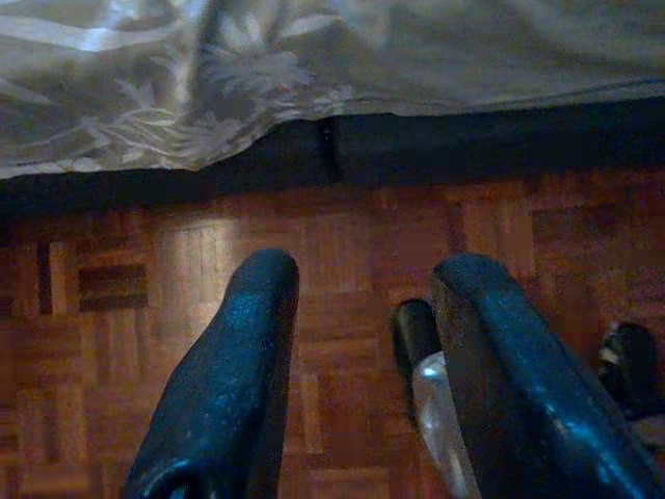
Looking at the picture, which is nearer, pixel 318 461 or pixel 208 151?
pixel 208 151

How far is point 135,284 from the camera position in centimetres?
69.2

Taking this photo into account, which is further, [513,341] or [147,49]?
[147,49]

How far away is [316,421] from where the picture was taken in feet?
2.16

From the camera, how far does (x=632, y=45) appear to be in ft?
1.01

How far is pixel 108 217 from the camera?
70.2 centimetres

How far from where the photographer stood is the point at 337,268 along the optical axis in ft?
2.19

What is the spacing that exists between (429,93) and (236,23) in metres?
0.17

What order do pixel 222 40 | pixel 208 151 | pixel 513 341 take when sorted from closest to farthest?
pixel 513 341 < pixel 222 40 < pixel 208 151

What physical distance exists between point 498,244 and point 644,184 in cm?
24.3

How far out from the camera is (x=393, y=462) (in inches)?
25.42

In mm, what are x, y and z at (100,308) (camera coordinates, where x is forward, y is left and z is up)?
(696, 397, -97)

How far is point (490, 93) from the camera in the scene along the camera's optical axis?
0.36 m

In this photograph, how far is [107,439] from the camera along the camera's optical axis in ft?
2.25

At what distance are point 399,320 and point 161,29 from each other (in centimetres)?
49.0

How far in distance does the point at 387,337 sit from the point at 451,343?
0.58 m

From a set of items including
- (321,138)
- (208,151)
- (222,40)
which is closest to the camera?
(222,40)

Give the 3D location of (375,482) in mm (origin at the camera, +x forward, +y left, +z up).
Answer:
(646, -60, -361)

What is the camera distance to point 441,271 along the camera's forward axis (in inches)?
3.78

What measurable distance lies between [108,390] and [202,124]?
53.2 centimetres

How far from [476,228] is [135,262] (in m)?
0.56

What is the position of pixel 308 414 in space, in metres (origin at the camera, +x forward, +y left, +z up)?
(0.659, 0.045, -0.259)

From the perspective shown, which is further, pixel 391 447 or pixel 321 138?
pixel 391 447
